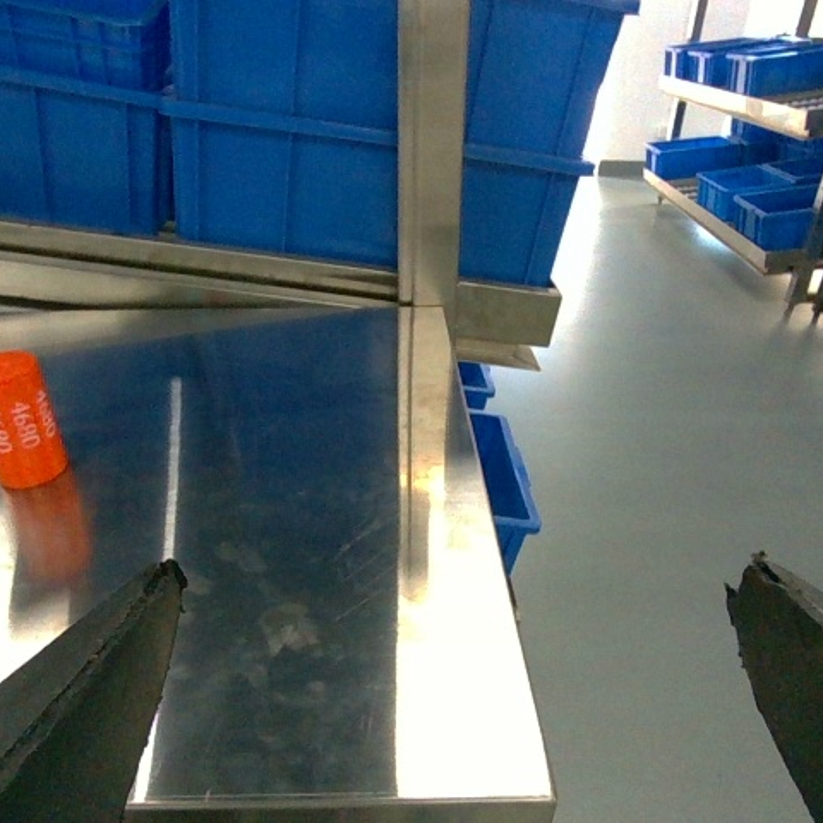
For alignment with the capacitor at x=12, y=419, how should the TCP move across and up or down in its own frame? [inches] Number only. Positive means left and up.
[+10.2, -5.9]
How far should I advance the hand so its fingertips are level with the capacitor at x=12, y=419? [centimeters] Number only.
30.8
